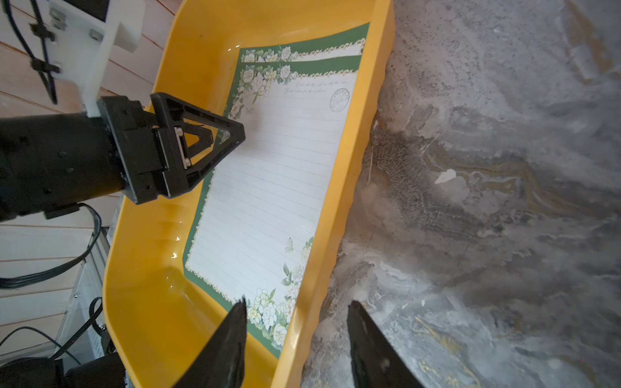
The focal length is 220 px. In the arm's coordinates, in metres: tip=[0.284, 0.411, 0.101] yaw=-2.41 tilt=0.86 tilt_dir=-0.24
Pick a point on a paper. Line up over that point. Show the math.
Paper: pixel (289, 100)
Where the gripper would land: (360, 285)
Error right in the picture ≈ -0.060 m
Error up in the picture ≈ 0.159 m
Picture right, in the arm's axes = (cos(yaw), sin(yaw)) = (cos(-2.41), sin(-2.41)) = (-0.744, -0.668)
Picture up, in the arm's axes = (-sin(yaw), cos(yaw)) = (0.668, -0.744)
Move = error right × picture right + error up × picture up = -0.060 × (-0.744, -0.668) + 0.159 × (0.668, -0.744) = (0.151, -0.078) m
Target = tip + move = (0.284, 0.411) + (0.151, -0.078) = (0.435, 0.333) m
Distance to move = √(0.151² + (-0.078)²) = 0.170 m
Already lined up (within 0.02 m)? 0.170 ≥ 0.02, so no
